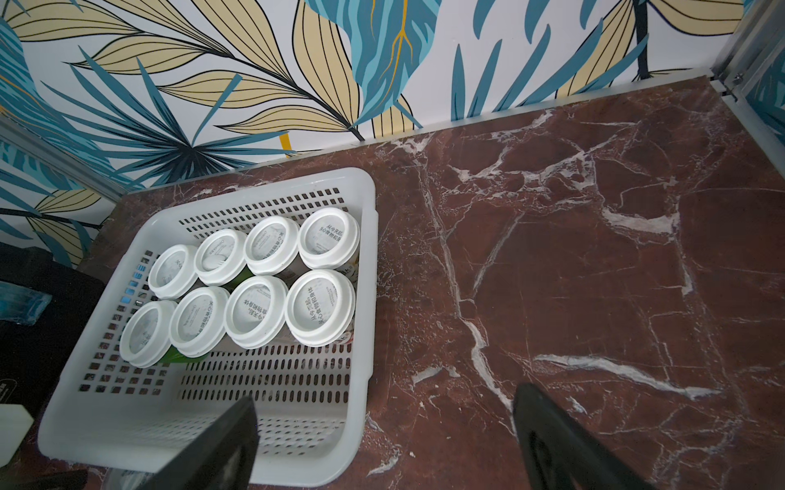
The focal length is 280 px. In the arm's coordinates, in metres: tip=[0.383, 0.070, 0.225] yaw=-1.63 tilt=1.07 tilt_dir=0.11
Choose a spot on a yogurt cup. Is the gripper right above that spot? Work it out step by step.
Yogurt cup: pixel (320, 298)
Going straight down, the gripper lands at: (450, 422)
Error right in the image ≈ -0.111 m
Error up in the image ≈ 0.098 m
Image right, in the arm's axes = (cos(yaw), sin(yaw)) = (cos(-1.63), sin(-1.63)) = (-0.059, -0.998)
Image up, in the arm's axes = (-sin(yaw), cos(yaw)) = (0.998, -0.059)
Move = error right × image right + error up × image up = -0.111 × (-0.059, -0.998) + 0.098 × (0.998, -0.059) = (0.104, 0.105) m
Goal = tip + move = (0.383, 0.070) + (0.104, 0.105) = (0.487, 0.175) m
Distance to move = √(0.104² + 0.105²) = 0.148 m
Lined up (within 0.02 m)? 0.148 ≥ 0.02, so no
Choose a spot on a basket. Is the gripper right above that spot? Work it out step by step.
Basket: pixel (124, 415)
Going straight down, the gripper lands at: (450, 422)
Error right in the image ≈ -0.365 m
Error up in the image ≈ 0.004 m
Image right, in the arm's axes = (cos(yaw), sin(yaw)) = (cos(-1.63), sin(-1.63)) = (-0.059, -0.998)
Image up, in the arm's axes = (-sin(yaw), cos(yaw)) = (0.998, -0.059)
Move = error right × image right + error up × image up = -0.365 × (-0.059, -0.998) + 0.004 × (0.998, -0.059) = (0.026, 0.364) m
Goal = tip + move = (0.383, 0.070) + (0.026, 0.364) = (0.409, 0.434) m
Distance to move = √(0.026² + 0.364²) = 0.365 m
Lined up (within 0.02 m)? 0.365 ≥ 0.02, so no
